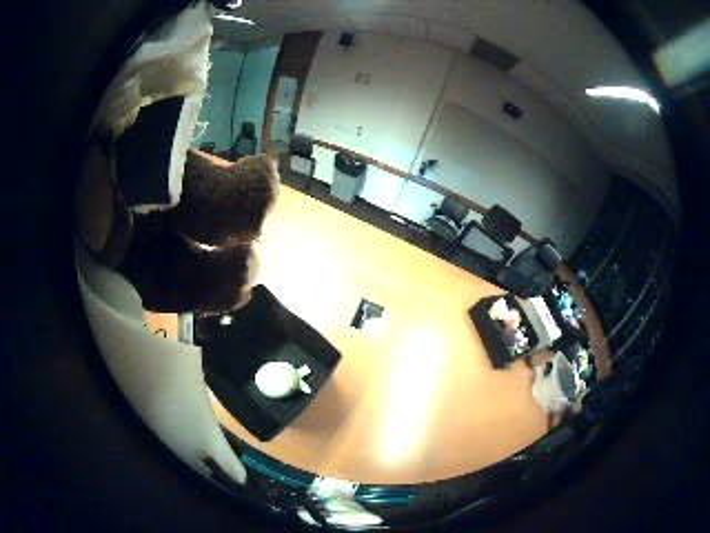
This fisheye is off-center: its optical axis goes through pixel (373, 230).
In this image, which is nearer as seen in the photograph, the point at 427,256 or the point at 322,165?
the point at 427,256

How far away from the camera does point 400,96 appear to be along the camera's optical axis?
2.12 meters

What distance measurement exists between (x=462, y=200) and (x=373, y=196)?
1.55 m

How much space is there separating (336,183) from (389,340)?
103.73 inches

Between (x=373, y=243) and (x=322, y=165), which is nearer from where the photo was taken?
(x=373, y=243)

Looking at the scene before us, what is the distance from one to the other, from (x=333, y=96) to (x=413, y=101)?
4.508 feet

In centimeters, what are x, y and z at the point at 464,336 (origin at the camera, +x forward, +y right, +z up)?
(70.7, 45.5, -56.7)

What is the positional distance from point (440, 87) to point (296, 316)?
294.6cm

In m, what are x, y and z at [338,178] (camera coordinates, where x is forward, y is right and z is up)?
(2.749, -0.663, 0.826)

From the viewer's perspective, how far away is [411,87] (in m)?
2.01

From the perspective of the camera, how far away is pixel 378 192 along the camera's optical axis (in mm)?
2968

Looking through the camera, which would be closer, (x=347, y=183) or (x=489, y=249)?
(x=489, y=249)

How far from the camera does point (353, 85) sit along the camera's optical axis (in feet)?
7.22

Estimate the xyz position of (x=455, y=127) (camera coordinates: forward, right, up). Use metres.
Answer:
(2.109, 1.167, 1.476)

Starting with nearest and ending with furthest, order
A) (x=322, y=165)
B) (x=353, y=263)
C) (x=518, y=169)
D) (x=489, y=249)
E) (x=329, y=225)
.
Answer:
1. (x=353, y=263)
2. (x=329, y=225)
3. (x=489, y=249)
4. (x=518, y=169)
5. (x=322, y=165)

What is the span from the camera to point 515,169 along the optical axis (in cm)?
205.8

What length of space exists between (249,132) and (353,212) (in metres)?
2.01

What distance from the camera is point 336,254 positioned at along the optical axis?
0.92m

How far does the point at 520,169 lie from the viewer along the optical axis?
202.7 cm

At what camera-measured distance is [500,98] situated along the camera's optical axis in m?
1.65

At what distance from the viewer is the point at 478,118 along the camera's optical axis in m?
1.93

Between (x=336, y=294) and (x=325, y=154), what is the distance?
9.519ft

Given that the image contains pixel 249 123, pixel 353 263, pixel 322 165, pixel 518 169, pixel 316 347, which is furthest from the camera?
pixel 322 165
